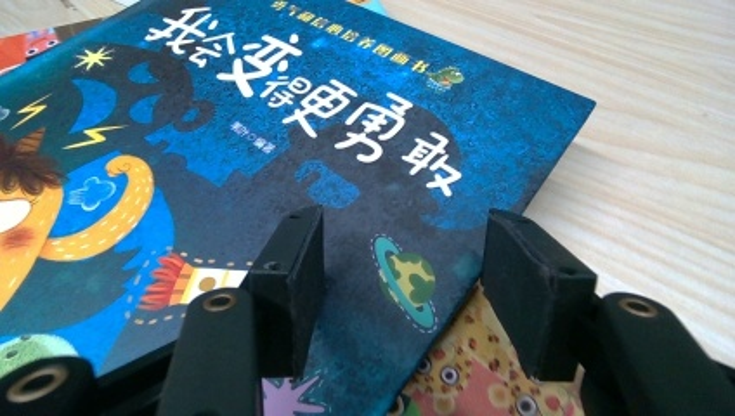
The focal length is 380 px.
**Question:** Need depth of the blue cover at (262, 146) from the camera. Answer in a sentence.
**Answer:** The blue cover at (262, 146) lies at roughly 12.3cm from the camera.

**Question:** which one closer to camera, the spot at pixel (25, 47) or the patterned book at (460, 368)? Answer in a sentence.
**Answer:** In the depth comparison of the spot at pixel (25, 47) and the patterned book at (460, 368), the closer one is the patterned book at (460, 368).

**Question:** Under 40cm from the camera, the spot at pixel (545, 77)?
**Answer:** yes

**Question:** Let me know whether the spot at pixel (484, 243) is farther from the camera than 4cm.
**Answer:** yes

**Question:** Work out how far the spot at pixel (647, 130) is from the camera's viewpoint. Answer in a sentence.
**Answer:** Looking through the camera, the spot at pixel (647, 130) is about 17.5cm away.

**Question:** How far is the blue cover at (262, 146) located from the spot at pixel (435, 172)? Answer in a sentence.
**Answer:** The blue cover at (262, 146) and the spot at pixel (435, 172) sit about 5.6cm from each other.

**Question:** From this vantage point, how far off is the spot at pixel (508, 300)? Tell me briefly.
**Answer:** The spot at pixel (508, 300) is at a depth of 8.0cm.

